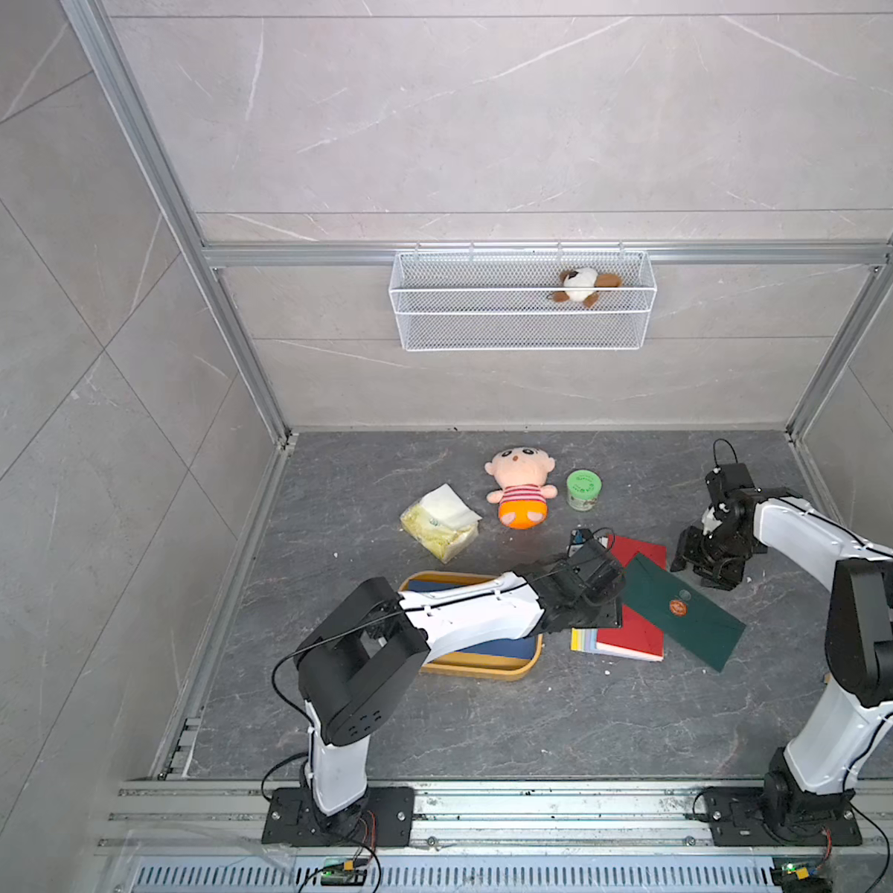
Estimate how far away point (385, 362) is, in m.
1.129
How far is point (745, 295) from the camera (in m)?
1.008
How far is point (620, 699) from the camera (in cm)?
85.5
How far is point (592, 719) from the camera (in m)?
0.837
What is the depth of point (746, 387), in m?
1.186
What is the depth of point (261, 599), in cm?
97.2
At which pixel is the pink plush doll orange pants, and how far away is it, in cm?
(522, 470), 105.0 cm
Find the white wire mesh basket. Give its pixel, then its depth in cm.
(560, 299), 89.9 cm
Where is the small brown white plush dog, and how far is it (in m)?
(572, 277), 0.891 m
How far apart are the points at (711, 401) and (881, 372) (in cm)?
31.5
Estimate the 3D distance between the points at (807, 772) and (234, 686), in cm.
82.6
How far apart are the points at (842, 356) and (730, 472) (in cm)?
49.1
